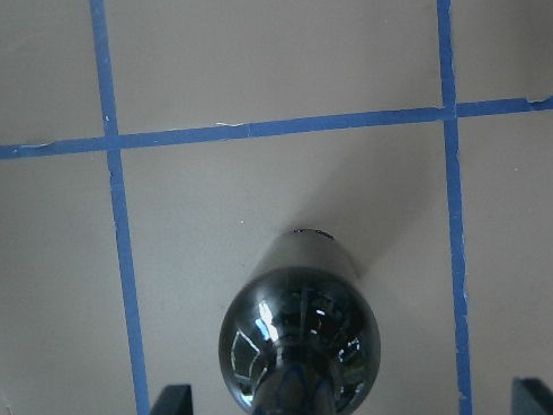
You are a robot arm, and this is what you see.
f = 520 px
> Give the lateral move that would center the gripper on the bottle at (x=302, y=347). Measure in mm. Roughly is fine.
left by 15 mm
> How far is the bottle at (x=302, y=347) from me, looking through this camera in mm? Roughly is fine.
around 203 mm
